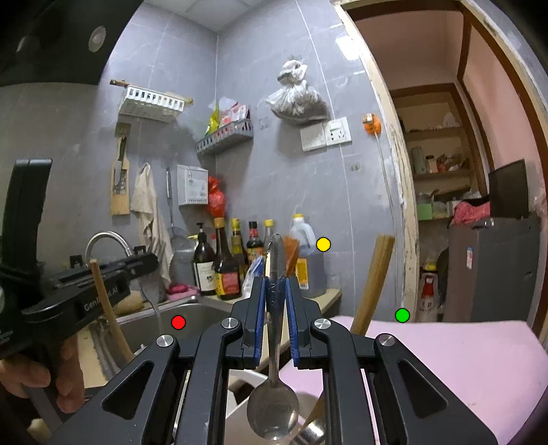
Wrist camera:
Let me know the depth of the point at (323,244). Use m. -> 0.665 m
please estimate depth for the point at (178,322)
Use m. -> 0.593 m
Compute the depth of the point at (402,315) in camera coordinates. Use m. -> 0.527 m
